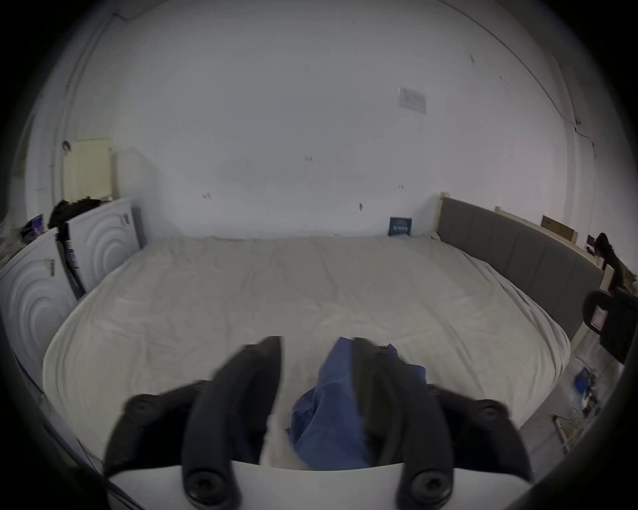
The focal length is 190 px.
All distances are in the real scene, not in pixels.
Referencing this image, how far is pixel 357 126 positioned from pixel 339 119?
11.6 centimetres

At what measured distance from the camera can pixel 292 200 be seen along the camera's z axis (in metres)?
1.094

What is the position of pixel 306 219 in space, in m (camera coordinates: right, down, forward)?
(-0.077, -0.225, 1.153)

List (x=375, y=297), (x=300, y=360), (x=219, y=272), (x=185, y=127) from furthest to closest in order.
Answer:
(x=185, y=127)
(x=219, y=272)
(x=375, y=297)
(x=300, y=360)

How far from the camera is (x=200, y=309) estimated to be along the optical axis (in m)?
0.468

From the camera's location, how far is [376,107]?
35.37 inches

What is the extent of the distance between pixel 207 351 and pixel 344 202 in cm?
104.4

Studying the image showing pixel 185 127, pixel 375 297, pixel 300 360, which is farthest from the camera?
pixel 185 127

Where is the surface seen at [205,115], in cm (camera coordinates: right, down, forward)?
(-69.1, -85.6, 80.4)

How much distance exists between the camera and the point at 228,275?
0.651 metres

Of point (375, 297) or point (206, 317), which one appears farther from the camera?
point (375, 297)

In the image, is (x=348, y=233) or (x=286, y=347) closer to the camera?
(x=286, y=347)

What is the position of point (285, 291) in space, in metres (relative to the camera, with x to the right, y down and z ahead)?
(-0.106, 0.111, 0.589)

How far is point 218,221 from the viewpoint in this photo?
3.563 ft

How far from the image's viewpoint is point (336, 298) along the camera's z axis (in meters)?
0.566

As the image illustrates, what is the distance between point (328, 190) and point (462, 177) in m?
1.090

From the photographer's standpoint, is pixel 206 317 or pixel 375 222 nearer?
pixel 206 317

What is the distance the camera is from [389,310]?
516mm

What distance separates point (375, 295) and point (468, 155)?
56.36 inches

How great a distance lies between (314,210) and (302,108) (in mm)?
636

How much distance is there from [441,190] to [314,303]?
1269mm

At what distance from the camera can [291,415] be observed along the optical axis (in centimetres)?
25.1

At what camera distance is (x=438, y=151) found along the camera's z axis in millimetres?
1036
